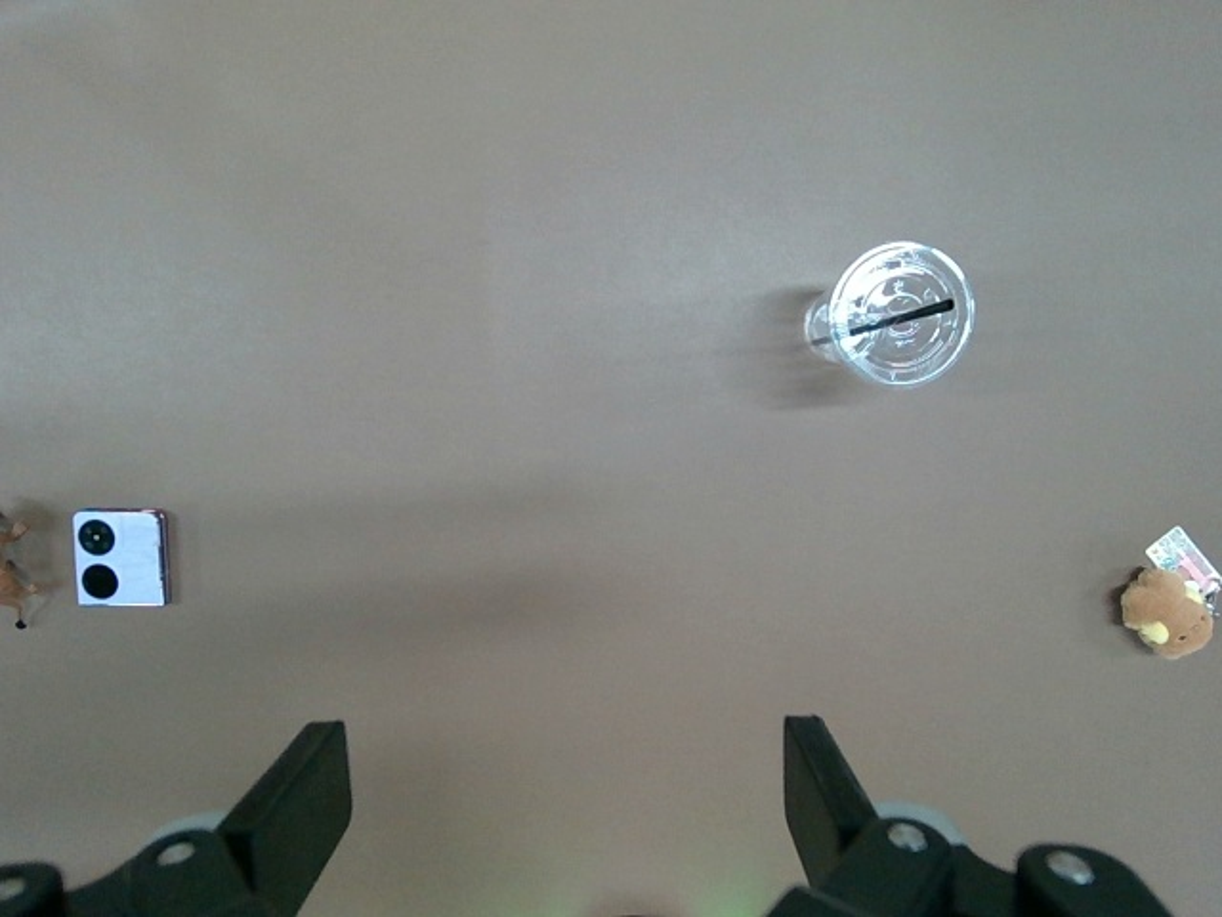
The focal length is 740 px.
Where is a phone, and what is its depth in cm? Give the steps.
Position in the image: (119, 556)
Opposite edges: (73, 557), (168, 557)
Size in the image = 168 - 73 = 95 px
Real size ≈ 8.3 cm
Depth = focal length * real size / size in the image = 740 * 8.3 / 95 = 64.7 cm
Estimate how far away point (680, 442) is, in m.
0.643
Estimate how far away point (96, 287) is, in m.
0.631
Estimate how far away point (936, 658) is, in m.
0.667
